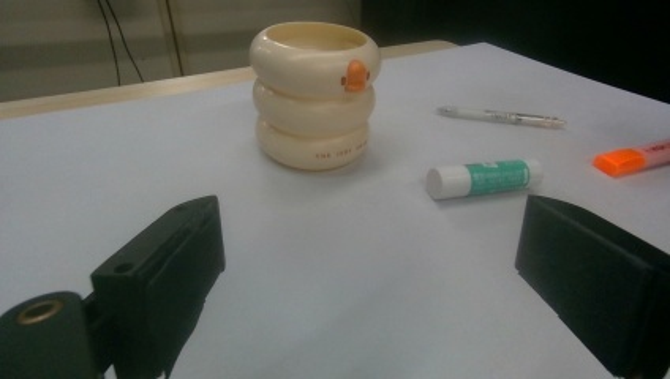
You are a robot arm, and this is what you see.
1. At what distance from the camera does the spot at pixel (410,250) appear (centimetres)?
23.4 centimetres
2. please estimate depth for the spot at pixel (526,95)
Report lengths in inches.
18.3 inches
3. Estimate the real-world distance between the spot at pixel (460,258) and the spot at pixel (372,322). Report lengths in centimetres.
8.1 centimetres
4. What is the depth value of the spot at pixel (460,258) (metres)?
0.232 metres
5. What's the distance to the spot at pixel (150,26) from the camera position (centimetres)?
127.0 centimetres
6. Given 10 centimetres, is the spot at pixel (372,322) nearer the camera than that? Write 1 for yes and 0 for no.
0
